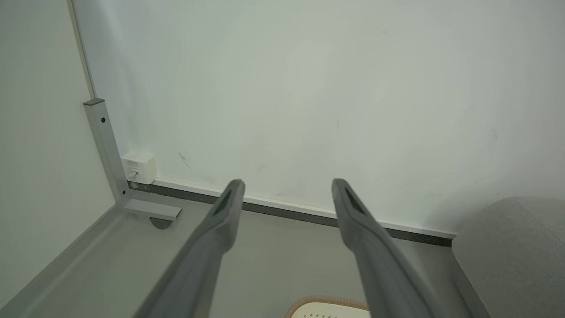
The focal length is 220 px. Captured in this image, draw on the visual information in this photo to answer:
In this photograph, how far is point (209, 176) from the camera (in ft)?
2.411

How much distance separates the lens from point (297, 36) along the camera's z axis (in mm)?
502

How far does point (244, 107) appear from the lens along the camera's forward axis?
0.601 meters

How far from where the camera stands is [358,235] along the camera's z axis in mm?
78

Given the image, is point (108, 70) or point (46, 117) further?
point (108, 70)

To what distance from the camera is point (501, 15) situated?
0.431 meters

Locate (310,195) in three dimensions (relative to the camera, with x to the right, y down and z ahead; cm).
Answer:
(9.6, 9.2, 73.3)

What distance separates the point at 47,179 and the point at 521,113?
1.126m

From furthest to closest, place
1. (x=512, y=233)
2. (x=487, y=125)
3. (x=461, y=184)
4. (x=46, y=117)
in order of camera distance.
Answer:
(x=461, y=184) > (x=487, y=125) > (x=512, y=233) > (x=46, y=117)

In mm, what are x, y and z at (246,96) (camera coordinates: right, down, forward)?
(-97, -198, 585)

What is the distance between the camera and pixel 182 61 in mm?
556

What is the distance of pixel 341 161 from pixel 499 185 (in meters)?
0.497

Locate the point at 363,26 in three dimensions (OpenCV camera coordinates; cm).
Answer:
(18.5, -32.2, 47.7)

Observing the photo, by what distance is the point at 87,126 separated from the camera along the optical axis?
49.2 centimetres

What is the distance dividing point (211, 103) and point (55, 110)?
331mm

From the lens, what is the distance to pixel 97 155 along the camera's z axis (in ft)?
1.754

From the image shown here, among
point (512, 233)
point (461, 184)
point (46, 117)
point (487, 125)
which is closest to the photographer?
point (46, 117)

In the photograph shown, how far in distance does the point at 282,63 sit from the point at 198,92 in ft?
0.810

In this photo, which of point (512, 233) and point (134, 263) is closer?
point (512, 233)

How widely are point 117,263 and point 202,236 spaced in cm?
68.0

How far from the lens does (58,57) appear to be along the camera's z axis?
15.76 inches

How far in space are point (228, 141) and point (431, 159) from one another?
60.2 centimetres

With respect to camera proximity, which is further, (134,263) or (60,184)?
(134,263)
